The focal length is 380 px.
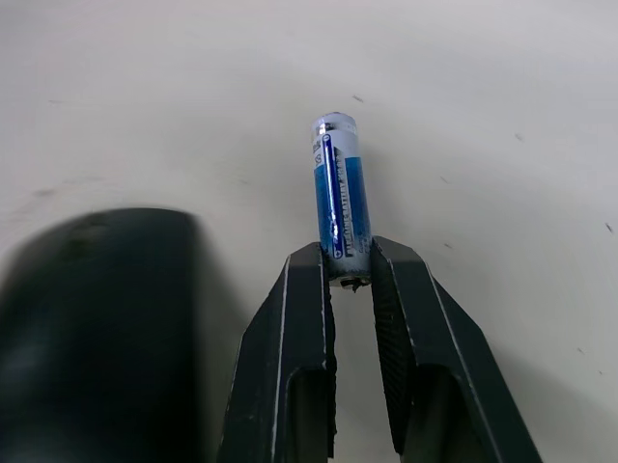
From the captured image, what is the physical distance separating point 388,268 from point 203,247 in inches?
2.37

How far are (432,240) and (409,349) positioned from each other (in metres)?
0.06

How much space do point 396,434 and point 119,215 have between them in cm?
9.8

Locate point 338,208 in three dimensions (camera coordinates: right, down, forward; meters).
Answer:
(0.008, -0.005, 0.099)

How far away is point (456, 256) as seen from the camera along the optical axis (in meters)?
0.11

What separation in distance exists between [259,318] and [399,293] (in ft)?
0.09

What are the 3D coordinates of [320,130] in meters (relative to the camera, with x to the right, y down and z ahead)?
(0.003, -0.029, 0.113)

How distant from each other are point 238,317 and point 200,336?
11 millimetres

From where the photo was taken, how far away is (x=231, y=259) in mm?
110

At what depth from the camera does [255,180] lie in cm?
12.6

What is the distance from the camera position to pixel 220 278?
10.8 cm

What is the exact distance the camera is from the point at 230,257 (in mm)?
111

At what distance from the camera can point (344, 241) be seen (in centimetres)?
9.5

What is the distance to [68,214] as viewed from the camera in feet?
0.39

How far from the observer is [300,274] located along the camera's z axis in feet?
0.25

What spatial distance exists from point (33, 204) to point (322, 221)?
94mm

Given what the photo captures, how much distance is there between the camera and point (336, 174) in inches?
4.09

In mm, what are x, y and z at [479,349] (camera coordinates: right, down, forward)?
(28, 20, 61)
